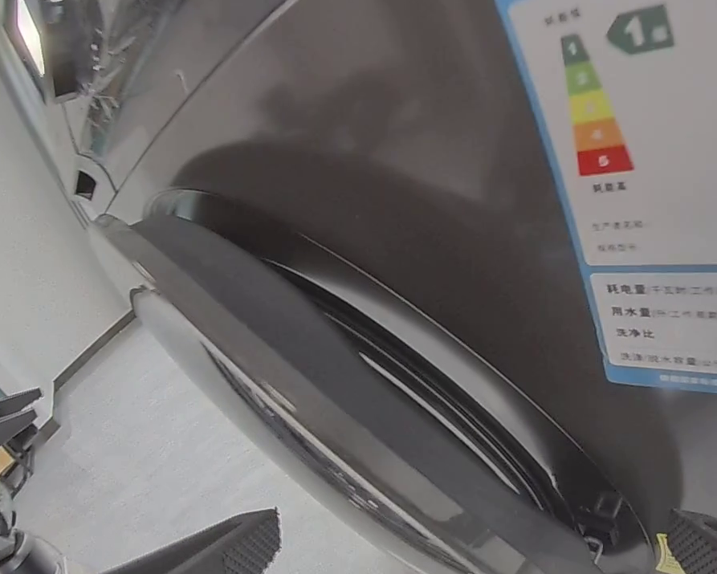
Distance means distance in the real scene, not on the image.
Query: Next, the distance between the spot at (557, 225) and the spot at (307, 157). Tell me briefly.
Result: Looks like 7.3 centimeters.
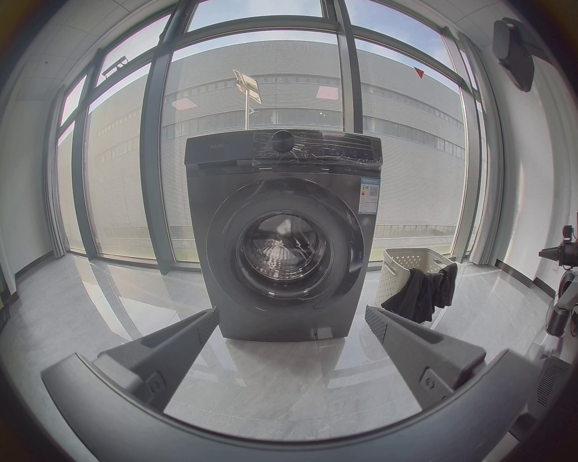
Query: Next, the distance between the spot at (400, 286) and the spot at (273, 208). Tell me briefly.
Result: Looks like 66.0 centimeters.
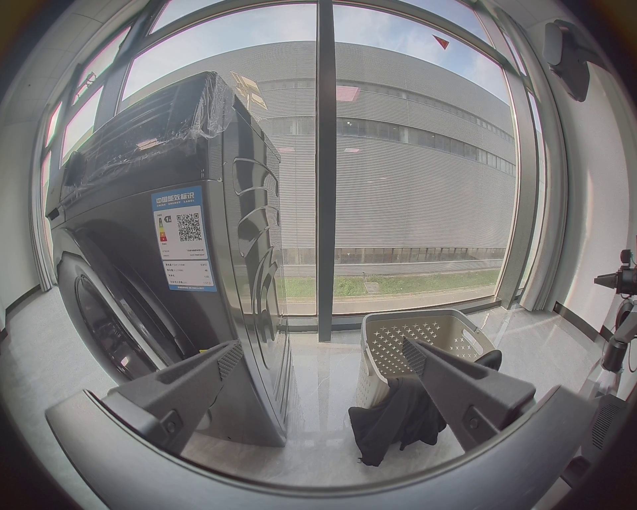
Query: Next, the distance between the spot at (222, 278) and the spot at (166, 190). Tell me briefly.
Result: Looks like 10.7 centimeters.
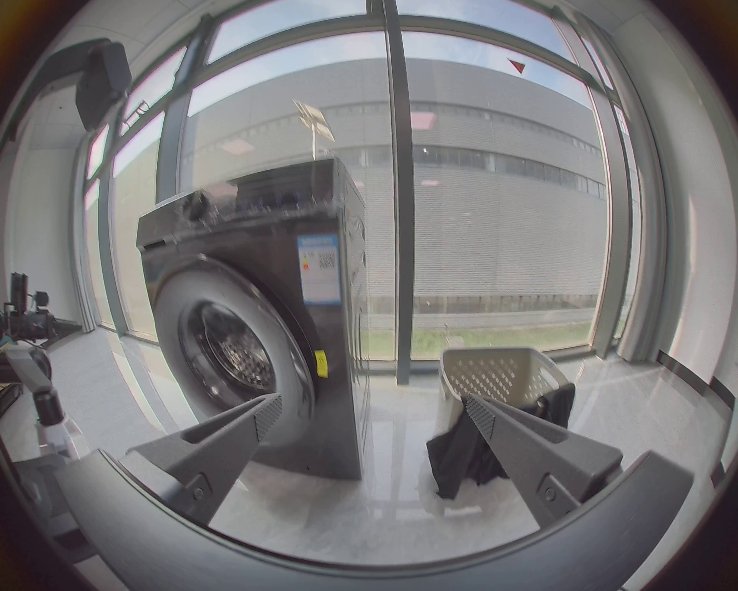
Query: Next, the distance between the spot at (293, 448) and the spot at (230, 170). Tell me briefly.
Result: Looks like 131.9 centimeters.
